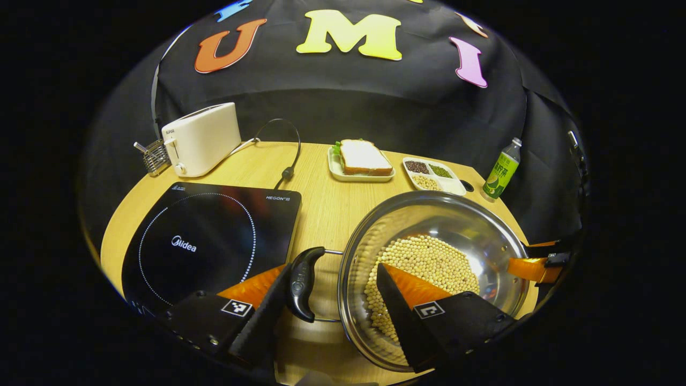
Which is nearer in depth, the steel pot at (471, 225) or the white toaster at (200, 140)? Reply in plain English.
Between the steel pot at (471, 225) and the white toaster at (200, 140), the one that comes first in depth is the steel pot.
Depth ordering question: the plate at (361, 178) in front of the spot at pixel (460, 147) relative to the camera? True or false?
True
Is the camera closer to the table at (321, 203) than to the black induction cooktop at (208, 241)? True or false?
False
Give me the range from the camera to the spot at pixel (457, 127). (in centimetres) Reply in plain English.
Relative to the camera, the spot at pixel (457, 127) sits at a depth of 47.8 cm.
